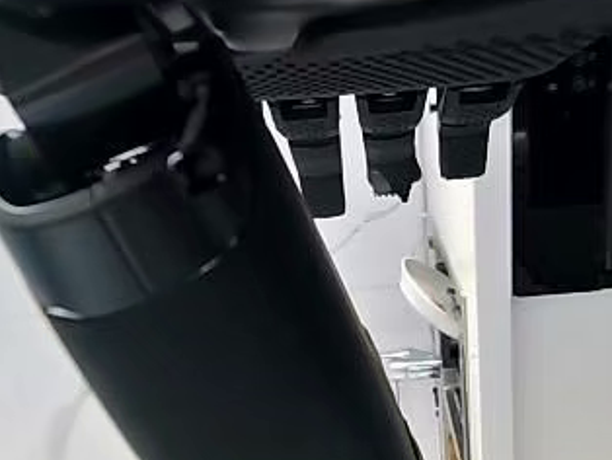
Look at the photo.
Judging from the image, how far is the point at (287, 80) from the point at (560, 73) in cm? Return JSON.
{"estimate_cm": 57.7}
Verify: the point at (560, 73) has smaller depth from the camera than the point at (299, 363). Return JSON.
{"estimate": false}
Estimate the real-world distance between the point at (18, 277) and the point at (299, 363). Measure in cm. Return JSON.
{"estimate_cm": 107.5}
